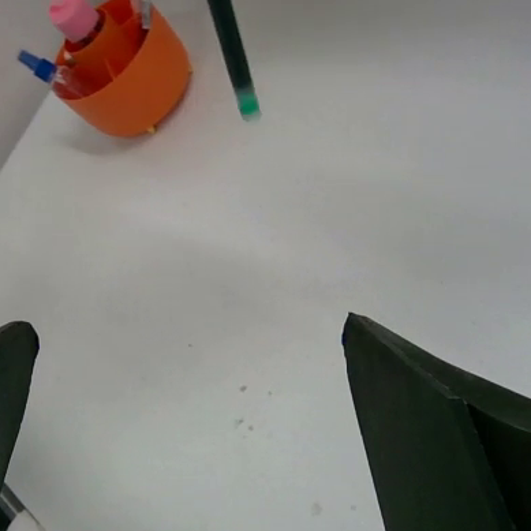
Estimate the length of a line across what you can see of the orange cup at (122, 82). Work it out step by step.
Real size ≈ 14.0 cm
Endpoints: (98, 127), (161, 15)
Apparent size = sqrt((161 - 98)^2 + (127 - 15)^2) = 129 px
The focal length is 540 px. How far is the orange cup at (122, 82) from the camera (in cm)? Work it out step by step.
Depth = focal length * real size / apparent size = 540 * 14.0 / 129 = 58.6 cm
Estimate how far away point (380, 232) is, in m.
0.44
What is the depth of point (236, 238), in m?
0.52
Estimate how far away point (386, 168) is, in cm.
46.2
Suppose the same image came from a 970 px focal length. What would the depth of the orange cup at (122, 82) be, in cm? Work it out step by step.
Depth = focal length * real size / apparent size = 970 * 14.0 / 129 = 105.3 cm
